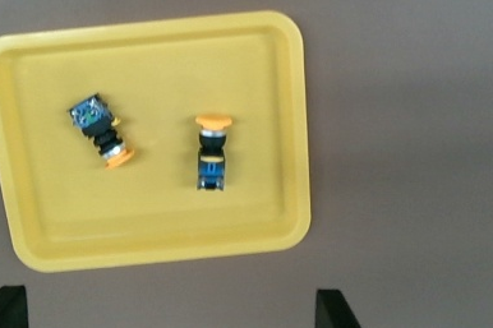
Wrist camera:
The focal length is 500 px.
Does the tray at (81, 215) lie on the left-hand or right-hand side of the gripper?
To bring the tool in line with the tray, nudge it left.

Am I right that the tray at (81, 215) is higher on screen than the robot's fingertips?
Yes.

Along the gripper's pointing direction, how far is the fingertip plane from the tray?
For the fingertips to be even with the tray, the arm must advance 40.1 cm.

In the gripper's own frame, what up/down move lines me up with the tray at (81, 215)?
The gripper's vertical error to the tray at (81, 215), expressed in its own frame, is 9.5 cm down.

